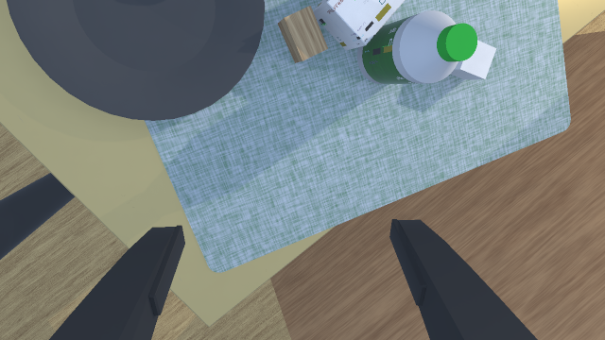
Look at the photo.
Is the plate seen at (142, 50) located more distant from the camera compared to the spot at pixel (552, 19)? Write 1 for yes and 0 for no.

0

Can you tell how far the bottle seen at (417, 49) is from the camera? Reply in plain English.

Roughly 337 mm.

In this picture, how far from the camera is the cube seen at (475, 63)? Reply in plain English.

It's roughly 443 mm from the lens.

distance camera the block seen at (302, 34)
Reply in plain English.

389 mm.

is the spot at pixel (399, 333) nearer to camera compared to the spot at pixel (114, 37)
Write 1 for yes and 0 for no.

0

